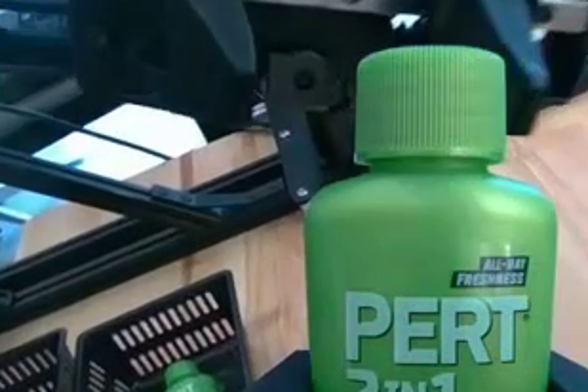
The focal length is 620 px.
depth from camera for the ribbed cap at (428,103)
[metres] about 0.084 metres
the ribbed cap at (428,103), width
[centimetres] about 1.5 centimetres
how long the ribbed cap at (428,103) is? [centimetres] about 2.1 centimetres
